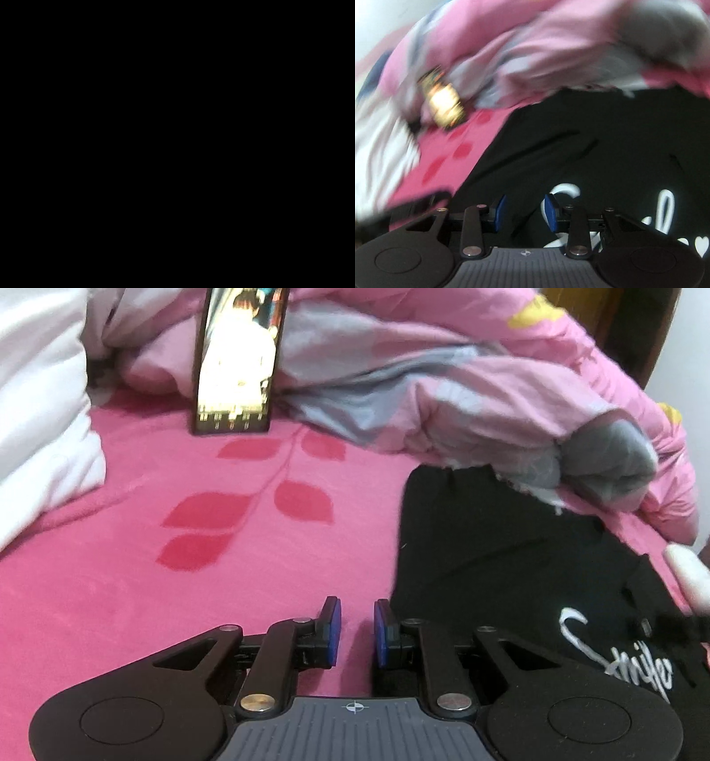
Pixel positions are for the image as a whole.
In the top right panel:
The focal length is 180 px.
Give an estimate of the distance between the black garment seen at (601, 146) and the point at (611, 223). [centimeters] 13.0 centimeters.
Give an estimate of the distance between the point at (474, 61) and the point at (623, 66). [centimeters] 27.0 centimeters.
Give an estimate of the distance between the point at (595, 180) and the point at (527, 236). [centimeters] 8.4 centimeters.
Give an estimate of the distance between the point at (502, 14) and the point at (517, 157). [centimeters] 25.6 centimeters.
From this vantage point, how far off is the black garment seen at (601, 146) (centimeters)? 19.3 centimeters.
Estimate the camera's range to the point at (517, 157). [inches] 9.1 inches.
